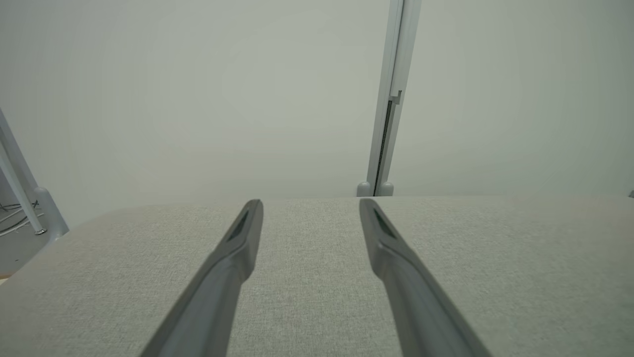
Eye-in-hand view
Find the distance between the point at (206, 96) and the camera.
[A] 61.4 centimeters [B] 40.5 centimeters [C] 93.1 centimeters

A

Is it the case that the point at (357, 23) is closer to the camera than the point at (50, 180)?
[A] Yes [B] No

A

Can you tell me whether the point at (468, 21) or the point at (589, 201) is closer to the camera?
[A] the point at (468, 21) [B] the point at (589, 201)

B

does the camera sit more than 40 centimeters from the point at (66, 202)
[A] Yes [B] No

A

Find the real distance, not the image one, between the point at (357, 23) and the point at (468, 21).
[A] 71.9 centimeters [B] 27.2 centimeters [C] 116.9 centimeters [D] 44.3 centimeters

B

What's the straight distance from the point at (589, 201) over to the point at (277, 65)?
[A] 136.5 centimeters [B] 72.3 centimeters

B

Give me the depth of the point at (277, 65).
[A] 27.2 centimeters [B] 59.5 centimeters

B

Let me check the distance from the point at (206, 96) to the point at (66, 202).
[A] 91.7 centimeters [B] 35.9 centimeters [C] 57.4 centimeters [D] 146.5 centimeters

C

